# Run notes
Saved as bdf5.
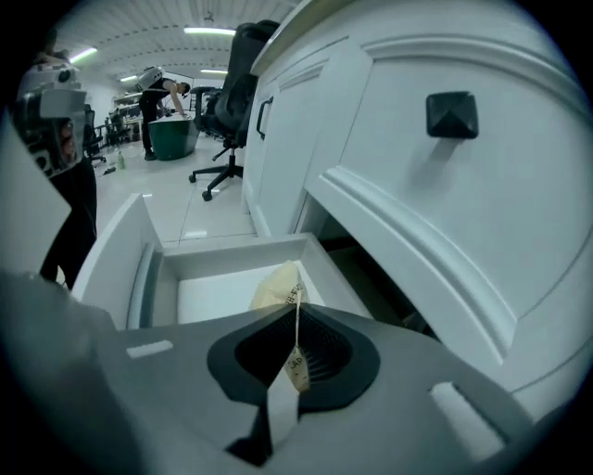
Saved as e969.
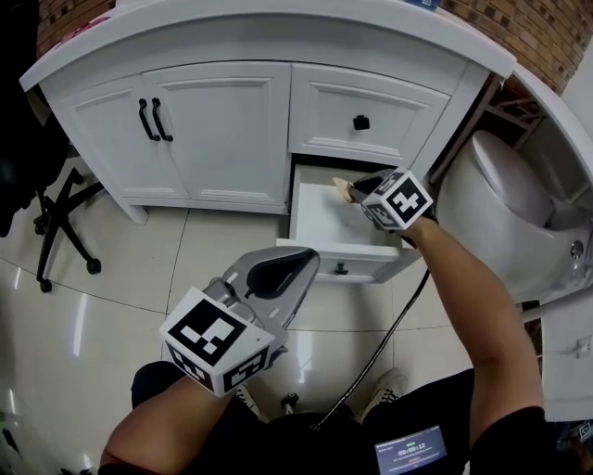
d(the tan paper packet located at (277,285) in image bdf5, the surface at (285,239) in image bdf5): 11.0 cm
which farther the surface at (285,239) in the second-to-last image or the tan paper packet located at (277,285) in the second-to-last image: the surface at (285,239) in the second-to-last image
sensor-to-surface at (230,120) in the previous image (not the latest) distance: 63.5 cm
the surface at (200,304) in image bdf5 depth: 15.8 cm
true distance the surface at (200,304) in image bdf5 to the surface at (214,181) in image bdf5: 98.8 cm
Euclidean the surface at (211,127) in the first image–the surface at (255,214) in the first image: 74.5 cm
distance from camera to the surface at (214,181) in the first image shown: 88.3 cm
